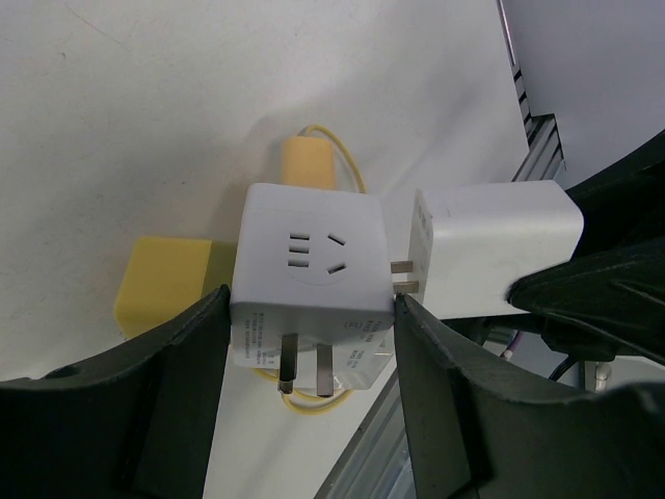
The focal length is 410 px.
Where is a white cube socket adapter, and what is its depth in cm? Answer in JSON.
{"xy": [485, 236], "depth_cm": 14.5}
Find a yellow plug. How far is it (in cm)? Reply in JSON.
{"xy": [171, 270], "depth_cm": 16.8}
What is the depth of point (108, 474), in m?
0.069
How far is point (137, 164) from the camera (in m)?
0.185
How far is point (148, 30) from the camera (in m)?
0.184
